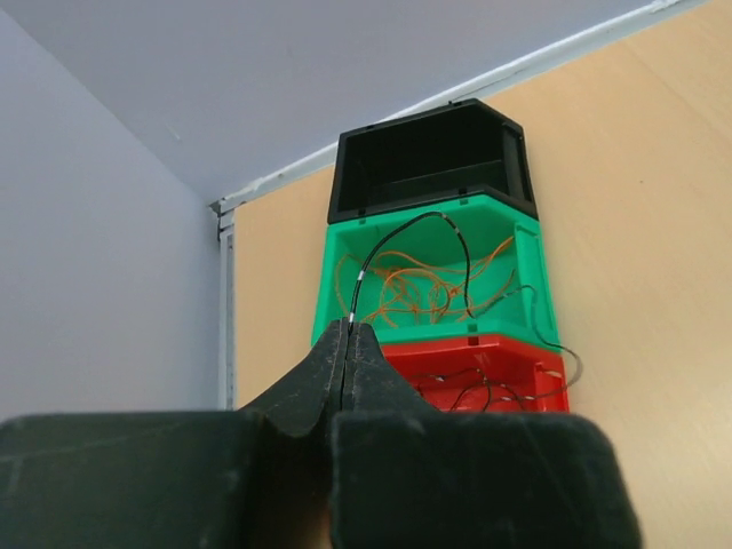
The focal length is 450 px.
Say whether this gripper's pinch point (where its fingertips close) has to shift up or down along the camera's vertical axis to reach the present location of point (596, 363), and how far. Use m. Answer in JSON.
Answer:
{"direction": "down", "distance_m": 0.046}

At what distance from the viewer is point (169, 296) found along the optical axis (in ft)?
1.577

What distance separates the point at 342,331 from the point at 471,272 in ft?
0.970

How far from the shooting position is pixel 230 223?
603 millimetres

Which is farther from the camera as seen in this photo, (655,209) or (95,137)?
(95,137)

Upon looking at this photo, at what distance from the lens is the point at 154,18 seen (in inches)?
17.26

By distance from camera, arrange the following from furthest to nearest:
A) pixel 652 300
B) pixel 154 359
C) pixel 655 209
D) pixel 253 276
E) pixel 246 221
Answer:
pixel 246 221
pixel 253 276
pixel 154 359
pixel 655 209
pixel 652 300

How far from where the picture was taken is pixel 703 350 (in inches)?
12.48

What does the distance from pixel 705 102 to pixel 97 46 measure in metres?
0.597

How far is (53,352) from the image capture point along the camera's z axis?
329 mm

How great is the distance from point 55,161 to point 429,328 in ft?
1.193

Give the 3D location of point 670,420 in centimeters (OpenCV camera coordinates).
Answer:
(20.7, 9.5, 30.3)

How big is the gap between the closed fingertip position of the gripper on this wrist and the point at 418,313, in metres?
0.264

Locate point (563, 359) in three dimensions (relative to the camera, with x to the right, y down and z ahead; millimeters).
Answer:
(152, 62, 348)

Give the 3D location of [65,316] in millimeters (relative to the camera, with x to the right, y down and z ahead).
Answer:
(-240, 28, 351)

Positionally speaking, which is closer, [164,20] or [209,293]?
[164,20]

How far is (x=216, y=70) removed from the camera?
492mm

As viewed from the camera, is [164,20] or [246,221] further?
[246,221]

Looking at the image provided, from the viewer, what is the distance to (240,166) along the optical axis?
0.601m

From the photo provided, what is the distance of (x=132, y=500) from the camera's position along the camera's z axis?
3.0cm

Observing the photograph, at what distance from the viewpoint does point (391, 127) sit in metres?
0.446

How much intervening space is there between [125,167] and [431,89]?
14.71 inches

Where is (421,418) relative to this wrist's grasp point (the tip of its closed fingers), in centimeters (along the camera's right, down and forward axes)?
(1.0, -0.6, -11.5)

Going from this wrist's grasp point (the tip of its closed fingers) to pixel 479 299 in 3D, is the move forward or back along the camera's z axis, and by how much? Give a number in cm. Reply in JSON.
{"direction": "forward", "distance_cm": 24.3}

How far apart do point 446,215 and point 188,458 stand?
352 mm

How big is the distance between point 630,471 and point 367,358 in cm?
28.2

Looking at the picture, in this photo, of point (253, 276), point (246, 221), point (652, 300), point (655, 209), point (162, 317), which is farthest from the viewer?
point (246, 221)
